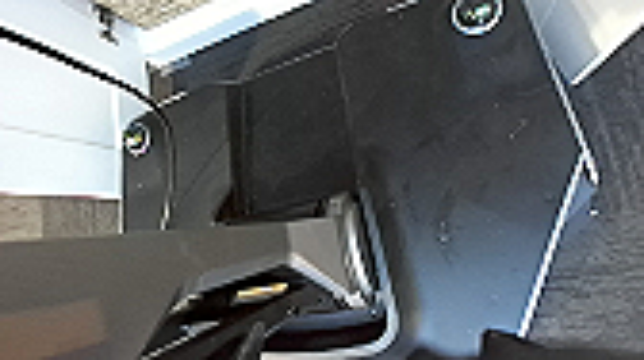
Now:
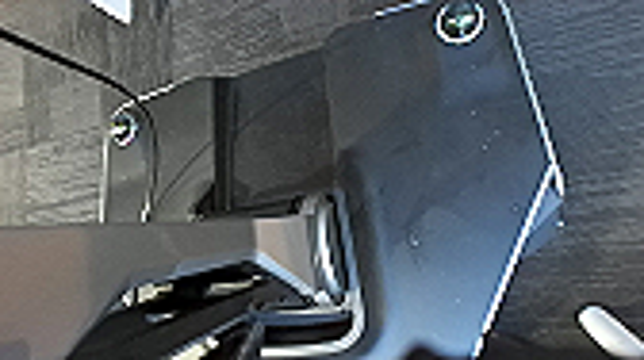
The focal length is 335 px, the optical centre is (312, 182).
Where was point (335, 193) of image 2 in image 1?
[361, 192]
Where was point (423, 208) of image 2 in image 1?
[451, 203]
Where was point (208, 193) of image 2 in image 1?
[228, 199]
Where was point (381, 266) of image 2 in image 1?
[410, 264]
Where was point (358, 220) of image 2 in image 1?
[384, 218]
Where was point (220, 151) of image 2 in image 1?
[236, 156]
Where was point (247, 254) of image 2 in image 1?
[282, 258]
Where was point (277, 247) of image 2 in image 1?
[312, 249]
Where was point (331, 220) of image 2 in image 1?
[358, 219]
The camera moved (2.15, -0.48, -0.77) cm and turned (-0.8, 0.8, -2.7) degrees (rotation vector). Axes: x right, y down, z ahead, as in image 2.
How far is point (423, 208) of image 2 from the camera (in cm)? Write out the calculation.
Match in image 1: (451, 203)
Lens distortion: small
Without the rotation = (451, 203) rotated by (0.8, -0.8, 2.7) degrees = (444, 205)
Parallax in x = 444 − 423 = 21 px
Pixels from centre = 444 − 312 = 132 px
Depth = (focal length × move right − pixels from centre × move ahead) / parallax = (335 × 2.15 − 132 × (-0.77)) / 21 = (720.25 − (-101.64)) / 21 = 821.89 / 21 = 39.1 cm
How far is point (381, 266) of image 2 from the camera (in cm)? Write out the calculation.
Match in image 1: (410, 264)
Lens distortion: small
Without the rotation = (410, 264) rotated by (0.8, -0.8, 2.7) degrees = (401, 263)
Parallax in x = 401 − 381 = 20 px
Pixels from centre = 401 − 312 = 89 px
Depth = (focal length × move right − pixels from centre × move ahead) / parallax = (335 × 2.15 − 89 × (-0.77)) / 20 = (720.25 − (-68.53)) / 20 = 788.78 / 20 = 39.4 cm
